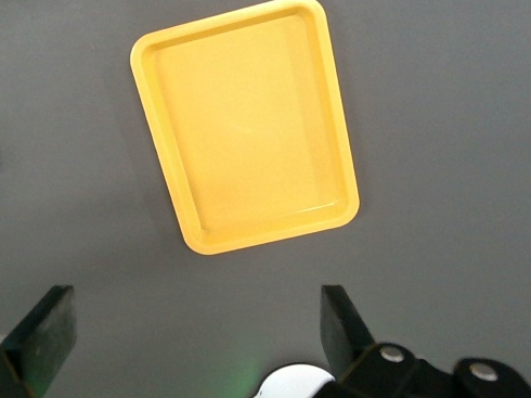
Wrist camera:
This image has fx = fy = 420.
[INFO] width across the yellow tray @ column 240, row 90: 10.4 in.
